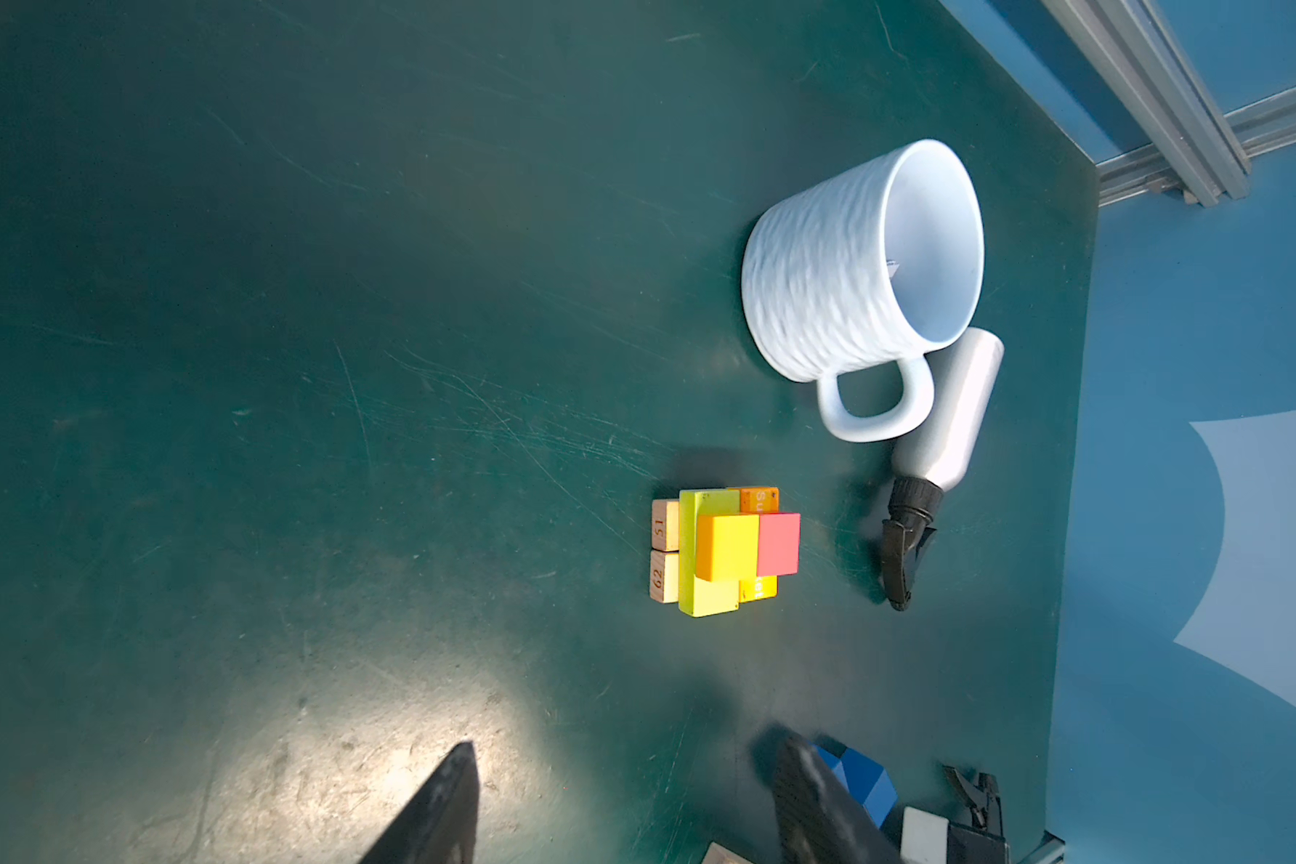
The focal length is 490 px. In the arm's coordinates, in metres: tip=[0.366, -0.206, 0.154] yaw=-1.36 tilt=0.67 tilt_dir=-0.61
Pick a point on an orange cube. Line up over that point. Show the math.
Orange cube: pixel (724, 547)
Spot straight below the gripper: (460, 598)
Error right in the picture ≈ 0.115 m
Error up in the picture ≈ 0.017 m
Picture right, in the arm's axes = (cos(yaw), sin(yaw)) = (cos(-1.36), sin(-1.36)) = (0.209, -0.978)
Picture up, in the arm's axes = (-sin(yaw), cos(yaw)) = (0.978, 0.209)
Move = error right × picture right + error up × picture up = 0.115 × (0.209, -0.978) + 0.017 × (0.978, 0.209) = (0.041, -0.109) m
Goal = tip + move = (0.366, -0.206) + (0.041, -0.109) = (0.407, -0.315) m
Length of the move = √(0.041² + (-0.109)²) = 0.116 m
Lined up to begin with (within 0.02 m)? 0.116 ≥ 0.02, so no
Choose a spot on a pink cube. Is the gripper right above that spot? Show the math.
Pink cube: pixel (779, 543)
Spot straight below the gripper: (460, 598)
Error right in the picture ≈ 0.152 m
Error up in the picture ≈ 0.017 m
Picture right, in the arm's axes = (cos(yaw), sin(yaw)) = (cos(-1.36), sin(-1.36)) = (0.209, -0.978)
Picture up, in the arm's axes = (-sin(yaw), cos(yaw)) = (0.978, 0.209)
Move = error right × picture right + error up × picture up = 0.152 × (0.209, -0.978) + 0.017 × (0.978, 0.209) = (0.048, -0.145) m
Goal = tip + move = (0.366, -0.206) + (0.048, -0.145) = (0.414, -0.351) m
Length of the move = √(0.048² + (-0.145)²) = 0.153 m
Lined up (within 0.02 m)? 0.153 ≥ 0.02, so no
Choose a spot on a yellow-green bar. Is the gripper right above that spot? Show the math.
Yellow-green bar: pixel (706, 596)
Spot straight below the gripper: (460, 598)
Error right in the picture ≈ 0.115 m
Error up in the picture ≈ -0.008 m
Picture right, in the arm's axes = (cos(yaw), sin(yaw)) = (cos(-1.36), sin(-1.36)) = (0.209, -0.978)
Picture up, in the arm's axes = (-sin(yaw), cos(yaw)) = (0.978, 0.209)
Move = error right × picture right + error up × picture up = 0.115 × (0.209, -0.978) + (-0.008) × (0.978, 0.209) = (0.016, -0.114) m
Goal = tip + move = (0.366, -0.206) + (0.016, -0.114) = (0.382, -0.320) m
Length of the move = √(0.016² + (-0.114)²) = 0.115 m
Lined up (within 0.02 m)? 0.115 ≥ 0.02, so no
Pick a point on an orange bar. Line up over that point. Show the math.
Orange bar: pixel (760, 500)
Spot straight below the gripper: (460, 598)
Error right in the picture ≈ 0.153 m
Error up in the picture ≈ 0.037 m
Picture right, in the arm's axes = (cos(yaw), sin(yaw)) = (cos(-1.36), sin(-1.36)) = (0.209, -0.978)
Picture up, in the arm's axes = (-sin(yaw), cos(yaw)) = (0.978, 0.209)
Move = error right × picture right + error up × picture up = 0.153 × (0.209, -0.978) + 0.037 × (0.978, 0.209) = (0.068, -0.142) m
Goal = tip + move = (0.366, -0.206) + (0.068, -0.142) = (0.434, -0.348) m
Length of the move = √(0.068² + (-0.142)²) = 0.157 m
Lined up to begin with (within 0.02 m)? 0.157 ≥ 0.02, so no
